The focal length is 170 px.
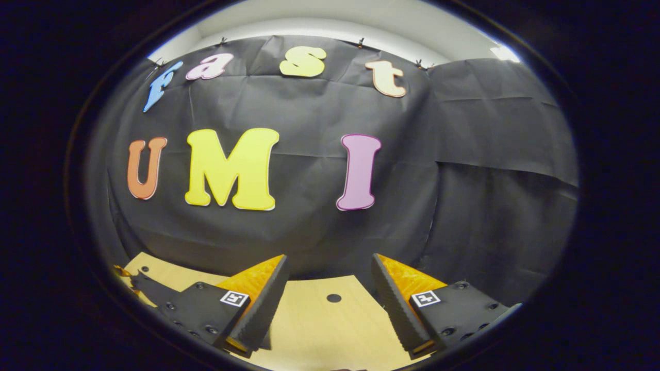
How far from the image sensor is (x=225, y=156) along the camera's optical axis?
503 mm

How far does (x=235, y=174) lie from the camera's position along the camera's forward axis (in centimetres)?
51.7

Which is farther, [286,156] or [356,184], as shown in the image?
[356,184]

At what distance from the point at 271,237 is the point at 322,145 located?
441mm

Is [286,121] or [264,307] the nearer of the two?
[264,307]

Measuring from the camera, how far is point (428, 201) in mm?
784

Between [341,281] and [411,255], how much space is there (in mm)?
426

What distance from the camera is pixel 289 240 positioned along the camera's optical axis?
0.591 metres

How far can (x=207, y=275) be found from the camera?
48.4cm

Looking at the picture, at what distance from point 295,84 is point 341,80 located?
233 mm

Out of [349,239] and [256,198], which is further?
[349,239]

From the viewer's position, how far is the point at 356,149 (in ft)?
2.123

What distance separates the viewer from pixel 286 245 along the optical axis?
0.590 meters

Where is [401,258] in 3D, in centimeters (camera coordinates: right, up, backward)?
(38.4, -41.5, -75.4)

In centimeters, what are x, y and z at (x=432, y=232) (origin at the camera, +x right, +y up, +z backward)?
(59.5, -28.1, -79.4)

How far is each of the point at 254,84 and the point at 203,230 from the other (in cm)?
71.6

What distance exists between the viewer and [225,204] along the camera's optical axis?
20.19 inches

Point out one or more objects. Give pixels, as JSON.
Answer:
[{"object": "black cloth wall", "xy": [490, 180]}]
